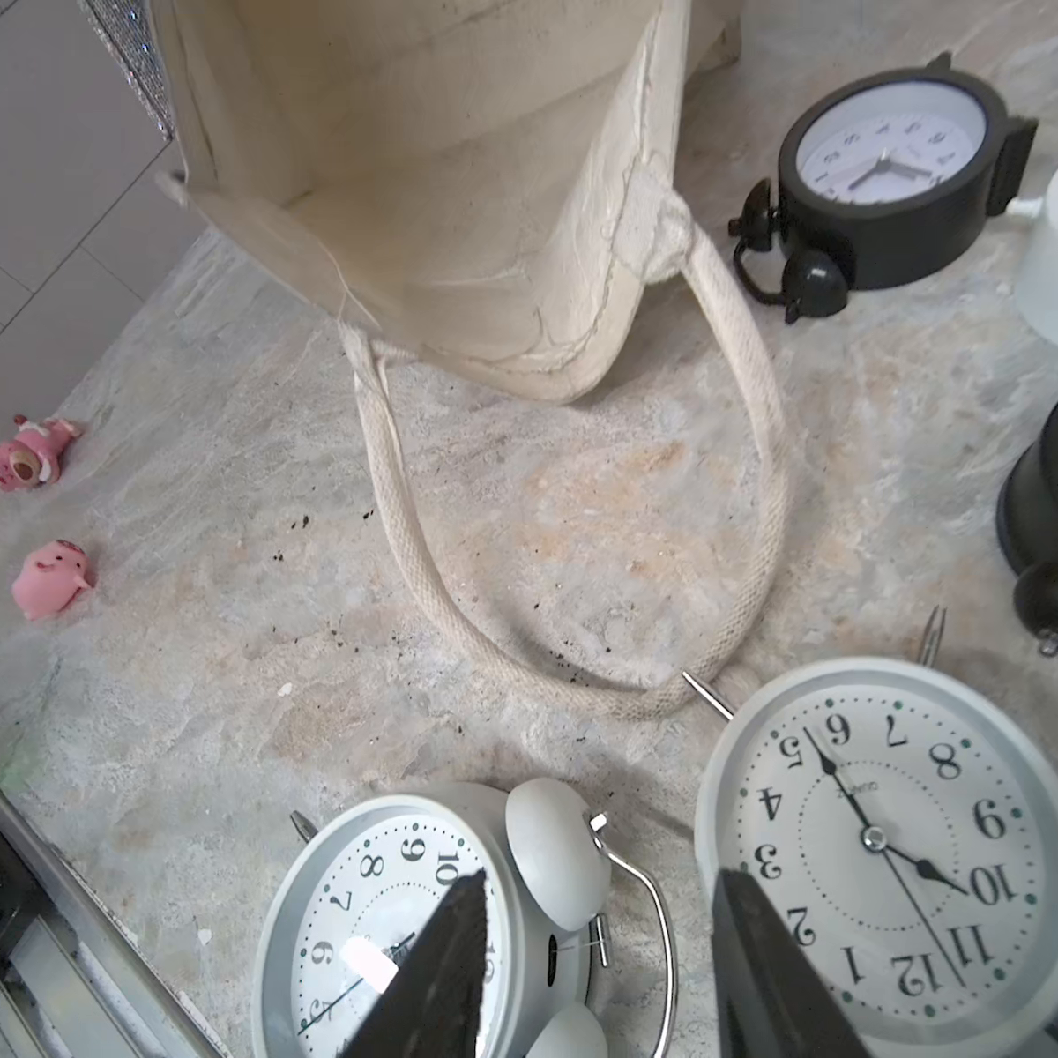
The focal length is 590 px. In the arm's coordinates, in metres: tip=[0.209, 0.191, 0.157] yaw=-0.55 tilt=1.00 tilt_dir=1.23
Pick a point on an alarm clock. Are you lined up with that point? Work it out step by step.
Alarm clock: pixel (902, 160)
Spot straight below the gripper: (732, 904)
Offset right in the picture ≈ 0.119 m
Offset up in the picture ≈ 0.304 m
Picture right, in the arm's axes = (cos(yaw), sin(yaw)) = (cos(-0.55), sin(-0.55)) = (0.853, -0.523)
Picture up, in the arm's axes = (-sin(yaw), cos(yaw)) = (0.523, 0.853)
Move = offset right * picture right + offset up * picture up = 0.119 * (0.853, -0.523) + 0.304 * (0.523, 0.853) = (0.260, 0.197) m
Goal = tip + move = (0.209, 0.191) + (0.260, 0.197) = (0.469, 0.388) m
Distance to move = sqrt(0.260^2 + 0.197^2) = 0.326 m
Lined up (within 0.02 m)? 0.326 >= 0.02, so no
